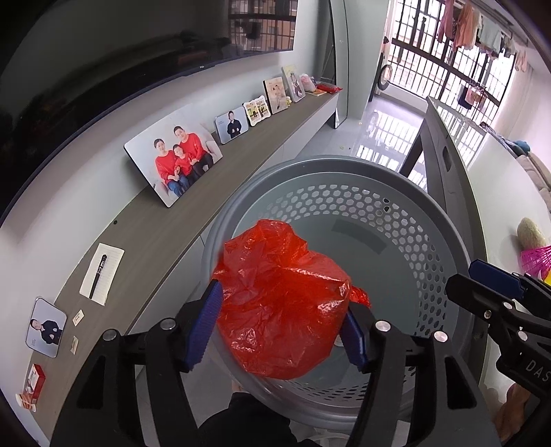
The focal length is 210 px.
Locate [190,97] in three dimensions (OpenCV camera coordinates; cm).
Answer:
(-31.1, -48.7, 61.9)

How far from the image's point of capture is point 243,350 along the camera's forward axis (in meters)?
0.10

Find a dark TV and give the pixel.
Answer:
(103, 62)

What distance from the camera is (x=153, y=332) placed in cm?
6.5

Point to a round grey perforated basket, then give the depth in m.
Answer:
(344, 163), 0.229 m

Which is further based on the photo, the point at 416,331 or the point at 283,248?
the point at 416,331

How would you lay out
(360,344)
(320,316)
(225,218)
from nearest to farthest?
(360,344), (320,316), (225,218)

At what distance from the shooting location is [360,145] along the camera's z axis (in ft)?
5.27

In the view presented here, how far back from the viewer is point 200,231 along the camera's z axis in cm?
55.7

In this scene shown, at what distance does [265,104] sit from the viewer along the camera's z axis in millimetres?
914

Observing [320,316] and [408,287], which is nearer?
[320,316]

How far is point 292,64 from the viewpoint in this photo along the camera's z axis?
3.570ft

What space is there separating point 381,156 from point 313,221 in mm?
1638

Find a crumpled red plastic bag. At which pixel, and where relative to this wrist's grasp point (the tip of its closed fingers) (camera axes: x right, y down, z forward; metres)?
(279, 303), offset (0.002, 0.002, -0.028)

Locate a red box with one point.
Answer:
(34, 382)

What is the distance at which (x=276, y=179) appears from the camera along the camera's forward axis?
0.21 meters

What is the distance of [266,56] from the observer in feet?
2.73

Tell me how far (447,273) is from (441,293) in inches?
0.96

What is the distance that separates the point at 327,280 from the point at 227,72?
94.2 centimetres

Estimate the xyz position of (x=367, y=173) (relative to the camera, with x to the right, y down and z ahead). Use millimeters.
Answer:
(110, -67, 231)

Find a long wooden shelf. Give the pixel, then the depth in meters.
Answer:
(165, 227), 0.553 meters

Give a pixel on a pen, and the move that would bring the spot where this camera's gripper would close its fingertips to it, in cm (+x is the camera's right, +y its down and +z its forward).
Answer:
(99, 273), offset (-50.9, 9.1, 31.0)

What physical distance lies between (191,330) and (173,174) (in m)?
0.63
